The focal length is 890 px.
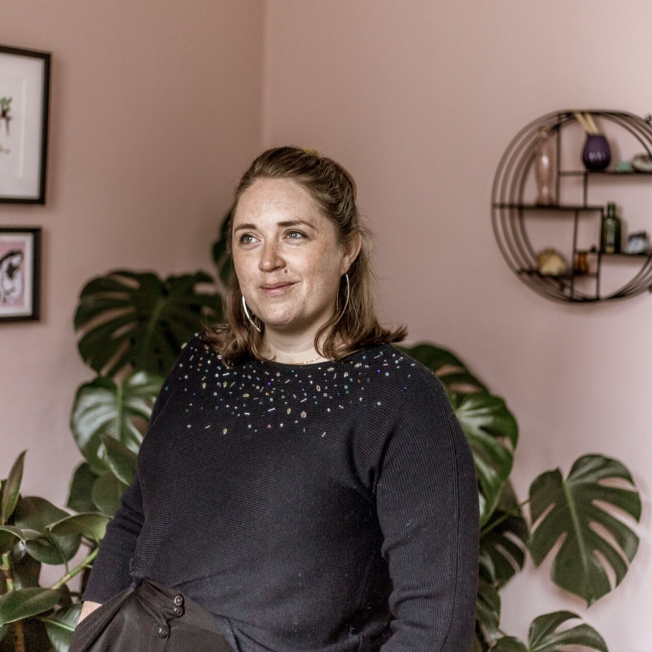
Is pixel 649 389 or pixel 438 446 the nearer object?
pixel 438 446

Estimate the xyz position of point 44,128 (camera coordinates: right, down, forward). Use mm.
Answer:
(-779, -548, 2477)

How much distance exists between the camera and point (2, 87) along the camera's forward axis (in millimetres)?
2371

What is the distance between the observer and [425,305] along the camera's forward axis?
112 inches

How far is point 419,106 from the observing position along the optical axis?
280cm

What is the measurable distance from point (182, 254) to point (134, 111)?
49 cm

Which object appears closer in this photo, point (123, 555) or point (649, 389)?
point (123, 555)

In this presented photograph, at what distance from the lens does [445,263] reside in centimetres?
277

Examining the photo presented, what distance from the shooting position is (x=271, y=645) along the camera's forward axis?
4.32ft

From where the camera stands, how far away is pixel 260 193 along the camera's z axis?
143cm

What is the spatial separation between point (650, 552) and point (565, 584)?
0.32 meters

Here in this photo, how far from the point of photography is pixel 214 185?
3.07 metres

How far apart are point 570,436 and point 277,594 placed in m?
1.41

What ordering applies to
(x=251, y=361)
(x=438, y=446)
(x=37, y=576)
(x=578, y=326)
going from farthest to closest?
(x=578, y=326)
(x=37, y=576)
(x=251, y=361)
(x=438, y=446)

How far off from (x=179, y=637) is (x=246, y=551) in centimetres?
17

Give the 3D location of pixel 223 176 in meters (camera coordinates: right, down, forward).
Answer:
(-0.36, -0.52, 3.10)

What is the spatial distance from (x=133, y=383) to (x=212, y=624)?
1.19m

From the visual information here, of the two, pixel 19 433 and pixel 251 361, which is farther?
pixel 19 433

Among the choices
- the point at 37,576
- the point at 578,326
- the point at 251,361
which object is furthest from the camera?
the point at 578,326

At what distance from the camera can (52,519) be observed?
6.51 ft

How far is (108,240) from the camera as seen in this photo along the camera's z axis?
8.95 ft

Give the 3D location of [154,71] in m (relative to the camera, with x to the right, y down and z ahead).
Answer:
(-0.54, -0.81, 2.83)

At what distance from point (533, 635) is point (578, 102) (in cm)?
139
